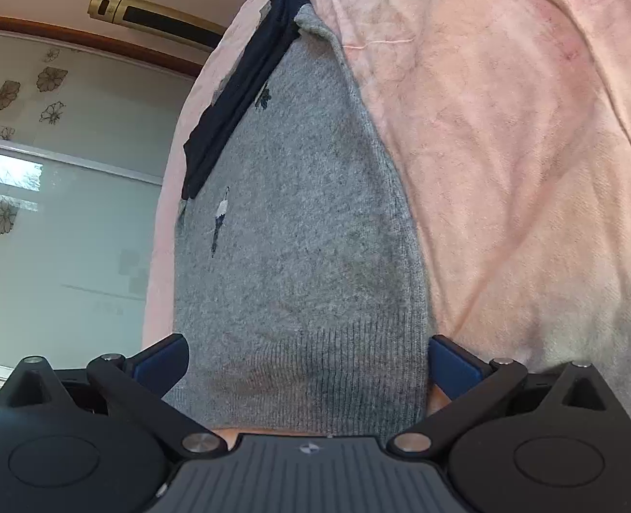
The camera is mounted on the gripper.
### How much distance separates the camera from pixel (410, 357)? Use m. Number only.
0.146

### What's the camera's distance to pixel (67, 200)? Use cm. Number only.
99.9

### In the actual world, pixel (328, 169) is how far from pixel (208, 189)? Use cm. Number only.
29.9

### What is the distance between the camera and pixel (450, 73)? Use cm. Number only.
14.9

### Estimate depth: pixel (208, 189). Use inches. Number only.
19.0

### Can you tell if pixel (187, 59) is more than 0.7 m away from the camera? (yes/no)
yes

